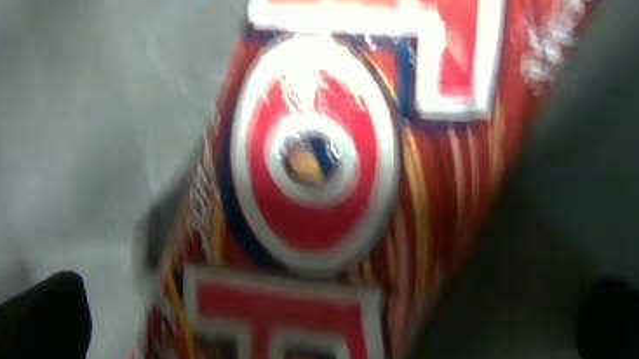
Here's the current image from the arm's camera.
Fingers up or down in cam image for the red packet: up
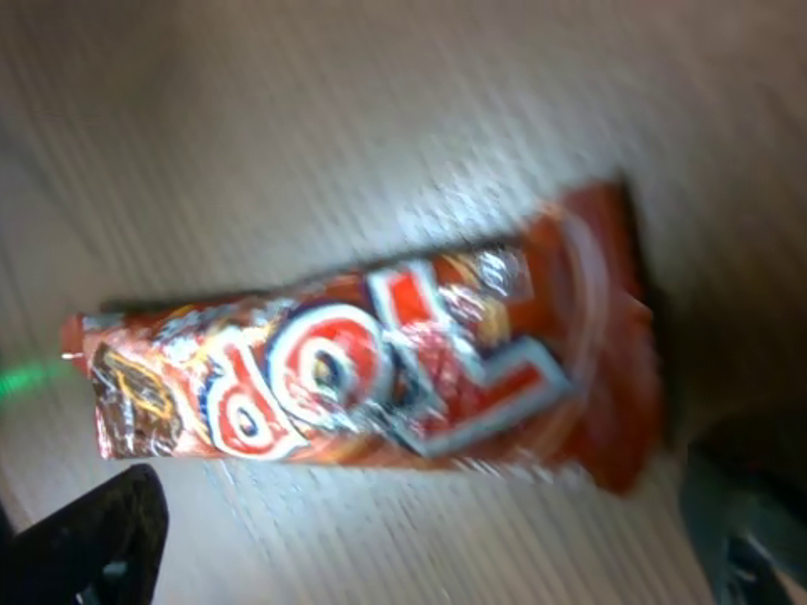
Fingers up or down in cam image for the red candy bar: up
